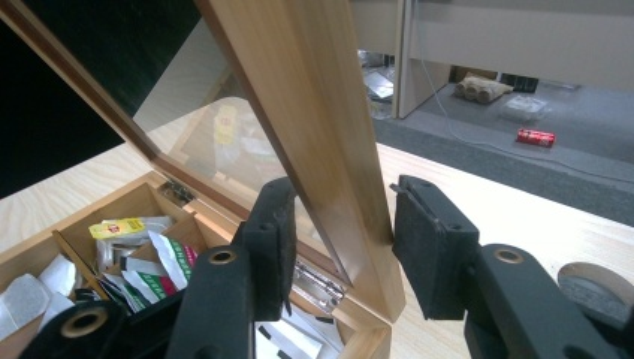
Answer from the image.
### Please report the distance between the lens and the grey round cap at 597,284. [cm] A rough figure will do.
Its depth is about 25 centimeters.

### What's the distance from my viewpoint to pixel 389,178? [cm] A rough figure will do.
About 35 centimeters from the camera.

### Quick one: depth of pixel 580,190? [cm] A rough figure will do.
Close to 119 centimeters.

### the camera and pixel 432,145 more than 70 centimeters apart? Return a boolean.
true

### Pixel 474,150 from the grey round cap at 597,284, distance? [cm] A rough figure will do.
Somewhere around 131 centimeters.

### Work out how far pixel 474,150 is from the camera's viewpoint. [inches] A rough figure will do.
Somewhere near 57 inches.

